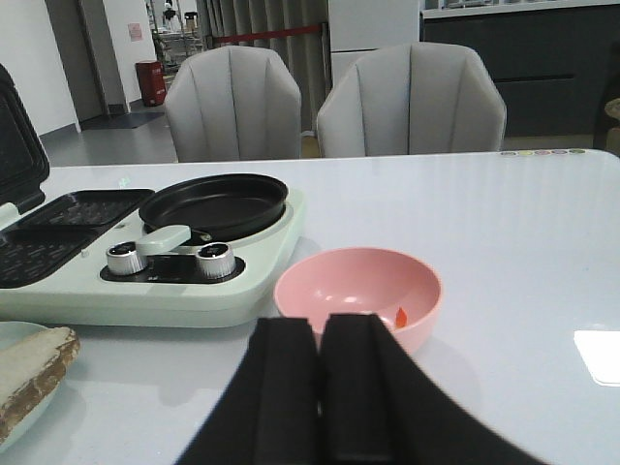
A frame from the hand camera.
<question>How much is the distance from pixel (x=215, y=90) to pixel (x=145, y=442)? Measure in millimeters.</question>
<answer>~1591 millimeters</answer>
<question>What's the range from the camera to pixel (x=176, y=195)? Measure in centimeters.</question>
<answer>~57.8 centimeters</answer>
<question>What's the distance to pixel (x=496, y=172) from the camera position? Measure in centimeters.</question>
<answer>~76.1 centimeters</answer>
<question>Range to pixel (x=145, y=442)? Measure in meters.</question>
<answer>~0.329 meters</answer>
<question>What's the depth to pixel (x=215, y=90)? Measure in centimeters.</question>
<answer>~177.0 centimeters</answer>
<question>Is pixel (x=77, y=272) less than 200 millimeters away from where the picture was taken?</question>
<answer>no</answer>
